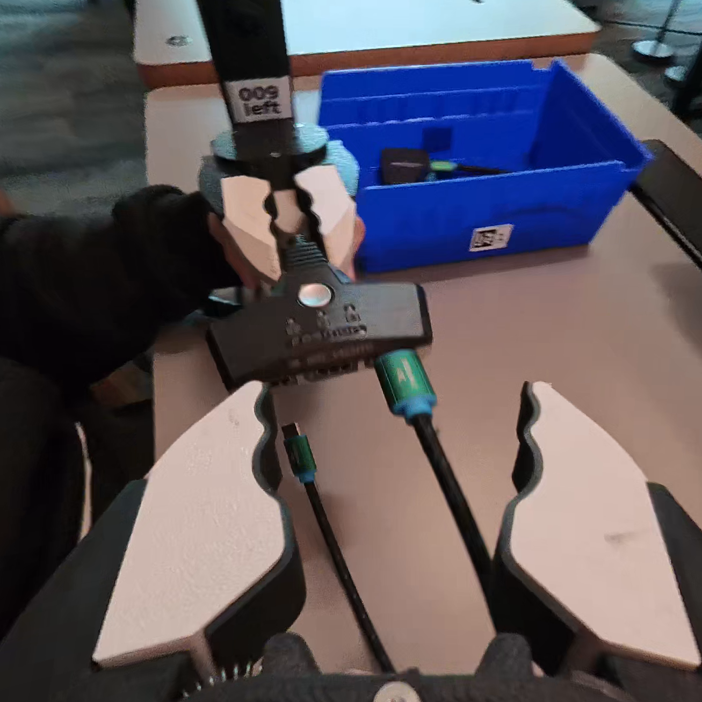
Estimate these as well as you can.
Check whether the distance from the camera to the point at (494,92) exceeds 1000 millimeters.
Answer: no
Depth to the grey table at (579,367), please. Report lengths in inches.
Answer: About 15.2 inches from the camera.
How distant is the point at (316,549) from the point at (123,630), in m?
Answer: 0.260 meters
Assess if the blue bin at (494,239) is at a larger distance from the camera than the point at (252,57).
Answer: yes
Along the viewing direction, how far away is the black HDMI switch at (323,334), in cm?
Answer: It's 18.8 centimeters away.
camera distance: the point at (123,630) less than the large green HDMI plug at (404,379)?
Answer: yes
